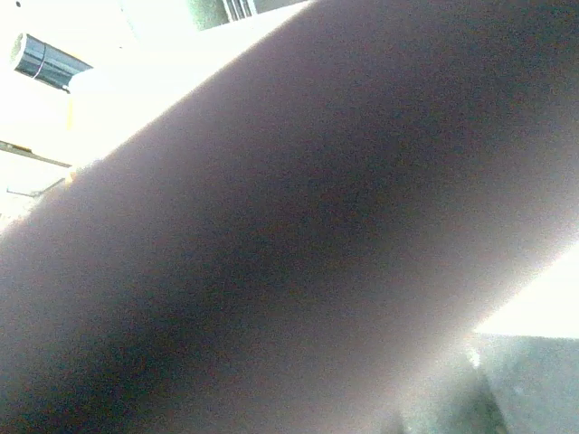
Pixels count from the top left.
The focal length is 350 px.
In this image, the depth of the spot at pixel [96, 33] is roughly 15.5 inches.
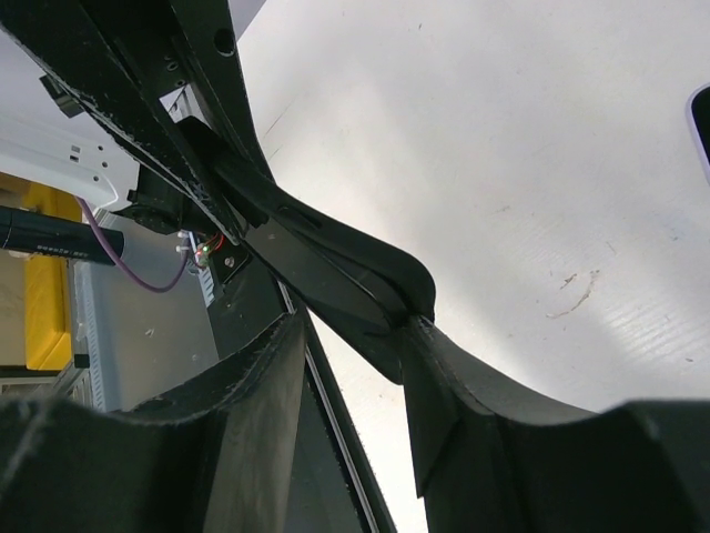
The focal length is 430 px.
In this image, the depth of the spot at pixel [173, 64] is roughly 6.7 inches.
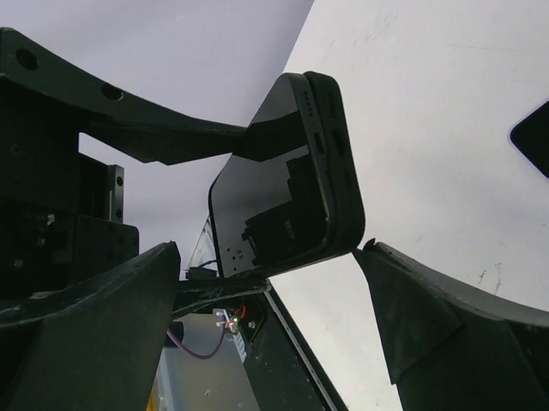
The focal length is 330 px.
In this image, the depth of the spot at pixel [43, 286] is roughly 6.0 inches.
